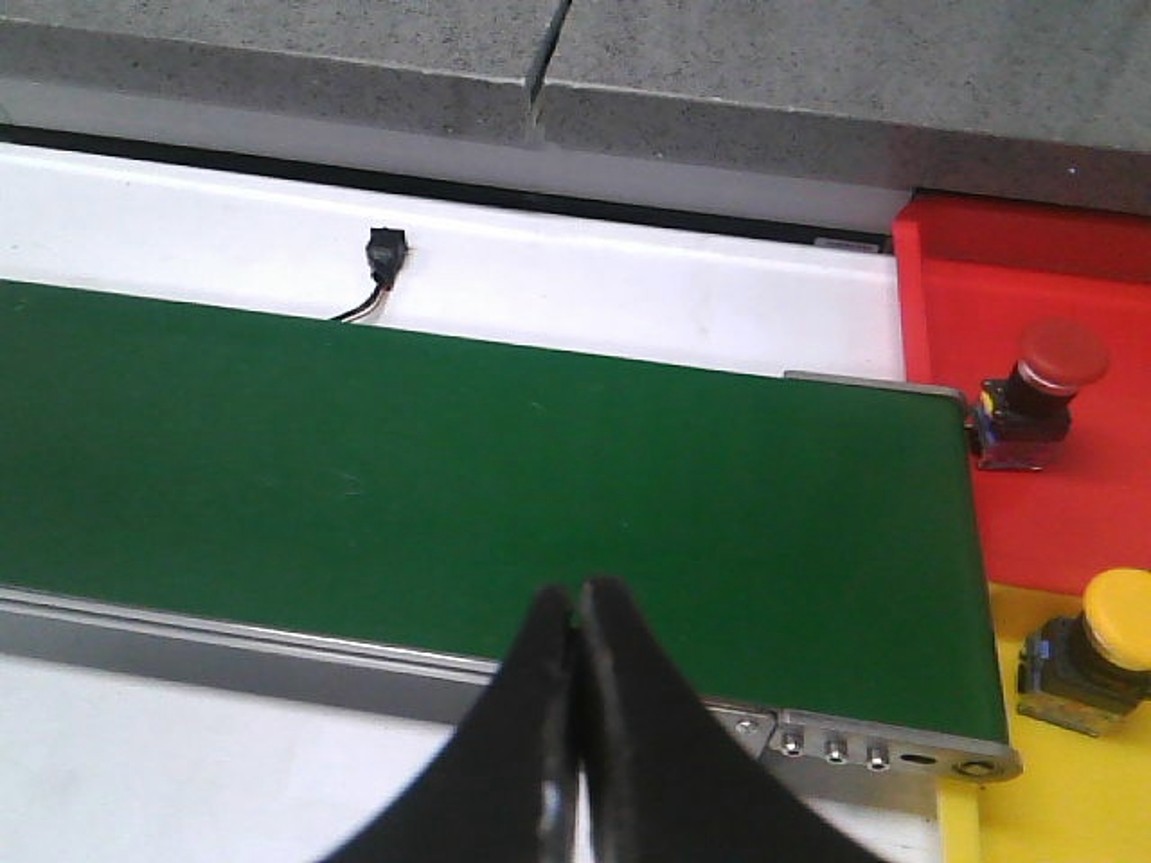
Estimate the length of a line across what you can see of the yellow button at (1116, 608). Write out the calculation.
Real size ≈ 3.4 cm
Edge pixels: (1116, 569), (1116, 664)
Size in the image = 664 - 569 = 95 px
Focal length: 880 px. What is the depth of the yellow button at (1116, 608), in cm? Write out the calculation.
Depth = focal length * real size / size in the image = 880 * 3.4 / 95 = 31.5 cm
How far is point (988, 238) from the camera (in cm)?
49.8
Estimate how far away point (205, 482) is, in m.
0.343
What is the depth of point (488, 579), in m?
0.321
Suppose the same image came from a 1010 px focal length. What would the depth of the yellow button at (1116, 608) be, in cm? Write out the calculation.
Depth = focal length * real size / size in the image = 1010 * 3.4 / 95 = 36.1 cm
